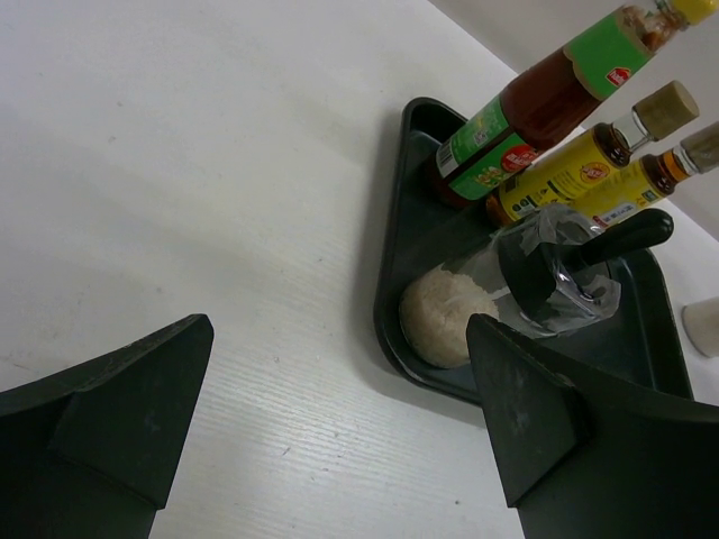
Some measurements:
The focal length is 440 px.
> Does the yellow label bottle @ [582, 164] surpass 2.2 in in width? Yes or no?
No.
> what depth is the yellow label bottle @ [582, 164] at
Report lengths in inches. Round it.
About 12 in.
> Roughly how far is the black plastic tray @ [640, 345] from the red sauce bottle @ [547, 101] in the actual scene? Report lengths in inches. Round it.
About 11 in.
